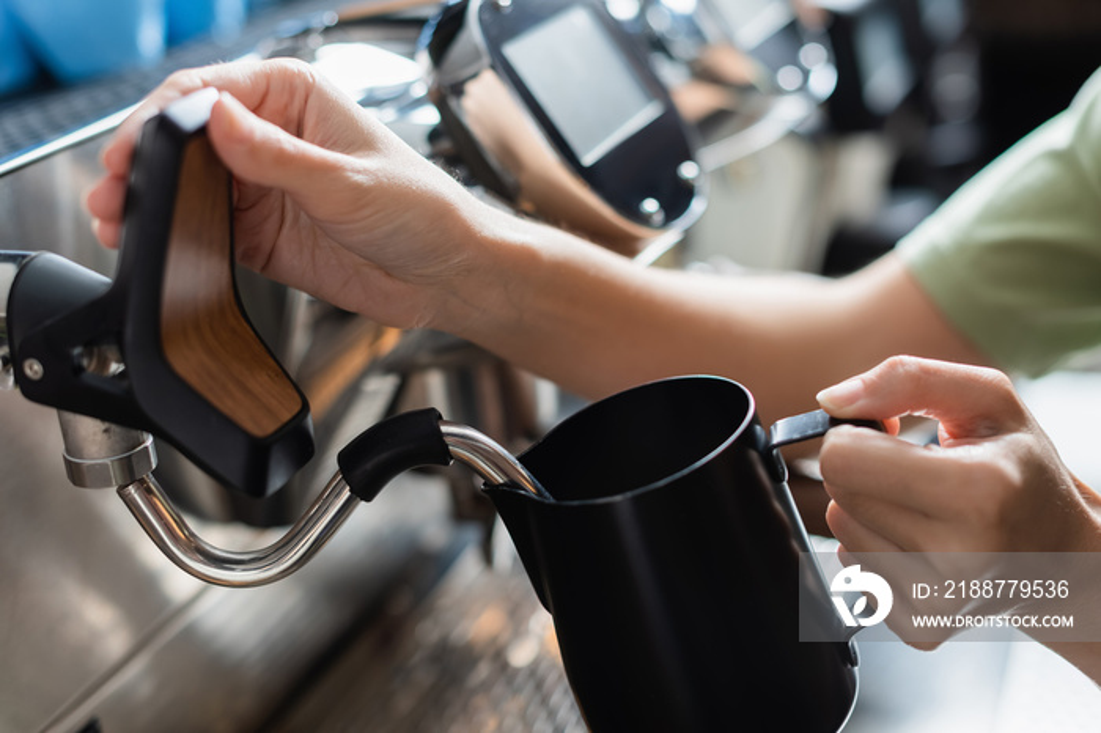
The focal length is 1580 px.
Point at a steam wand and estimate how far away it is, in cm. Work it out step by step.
Position in the image: (313, 527)
Edges: (77, 485), (526, 471)
Span in pixels = √((526 - 77)² + (485 - 471)²) = 449 px
True span ≈ 16.0 cm
Distance = focal length × true span / span in pixels = 1580 × 16.0 / 449 = 56.3 cm
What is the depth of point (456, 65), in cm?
76.5
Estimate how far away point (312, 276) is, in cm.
68.0
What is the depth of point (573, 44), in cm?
83.1
